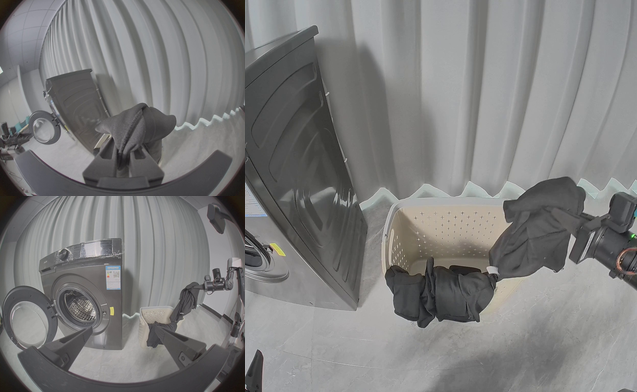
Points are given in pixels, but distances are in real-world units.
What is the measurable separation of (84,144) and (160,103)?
2.516ft

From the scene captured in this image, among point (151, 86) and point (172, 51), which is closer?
point (172, 51)

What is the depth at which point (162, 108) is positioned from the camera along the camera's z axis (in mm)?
601

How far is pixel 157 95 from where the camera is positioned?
60.3 centimetres

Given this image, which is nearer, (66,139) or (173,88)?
(173,88)

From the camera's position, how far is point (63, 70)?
955 mm

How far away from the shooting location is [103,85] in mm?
765

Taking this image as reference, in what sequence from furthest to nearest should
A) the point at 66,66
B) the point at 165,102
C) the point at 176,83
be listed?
the point at 66,66, the point at 165,102, the point at 176,83

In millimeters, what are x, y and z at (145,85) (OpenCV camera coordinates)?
(213, -110, 605)

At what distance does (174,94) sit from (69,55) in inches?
56.78

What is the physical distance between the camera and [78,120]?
0.441 metres

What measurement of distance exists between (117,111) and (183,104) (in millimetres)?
747

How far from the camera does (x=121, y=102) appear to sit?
75.2cm

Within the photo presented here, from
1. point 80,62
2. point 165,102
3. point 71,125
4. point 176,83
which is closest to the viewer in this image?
point 71,125

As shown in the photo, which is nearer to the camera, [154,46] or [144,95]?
[154,46]

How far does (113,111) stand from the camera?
2.866 feet

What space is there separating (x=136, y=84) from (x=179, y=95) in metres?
0.420

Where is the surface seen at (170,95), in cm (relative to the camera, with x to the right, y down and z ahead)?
(46.1, -2.2, 57.2)

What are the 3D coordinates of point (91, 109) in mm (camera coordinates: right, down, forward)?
(-274, 105, 565)

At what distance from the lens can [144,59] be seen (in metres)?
0.540

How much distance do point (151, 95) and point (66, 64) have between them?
4.451 feet

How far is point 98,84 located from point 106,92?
13.3 centimetres

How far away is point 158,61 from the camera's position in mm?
460
